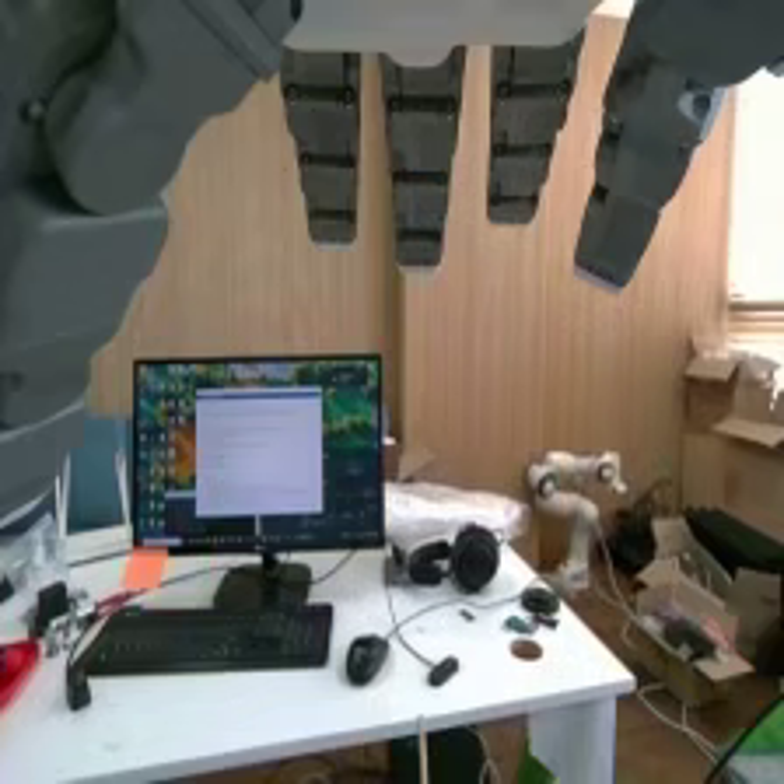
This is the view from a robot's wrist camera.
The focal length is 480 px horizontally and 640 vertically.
Query: Give three numbers, x, y, z, in inches: the position of the monitor relative to the camera, with axes x right, y down, z forward.
Result: (-11.5, 4.5, 40.7)
